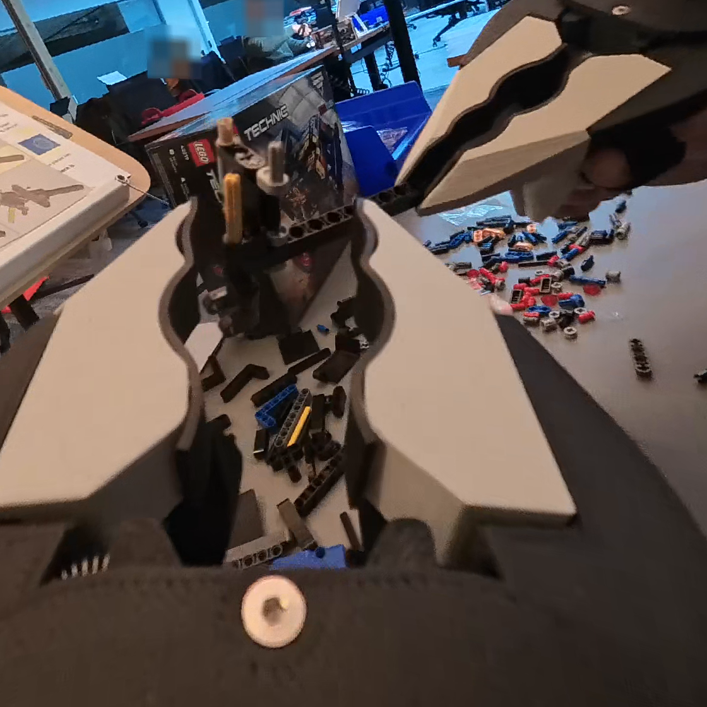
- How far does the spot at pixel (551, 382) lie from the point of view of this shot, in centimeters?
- Maybe 8.6 centimeters.
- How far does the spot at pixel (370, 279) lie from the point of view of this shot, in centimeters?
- Maybe 10.2 centimeters.
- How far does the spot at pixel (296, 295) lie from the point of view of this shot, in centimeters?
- Maybe 47.4 centimeters.
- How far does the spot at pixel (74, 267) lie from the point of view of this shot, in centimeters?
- Maybe 322.9 centimeters.
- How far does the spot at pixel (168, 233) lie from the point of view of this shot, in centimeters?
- Maybe 10.7 centimeters.
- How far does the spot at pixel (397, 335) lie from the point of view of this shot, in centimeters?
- Maybe 9.1 centimeters.
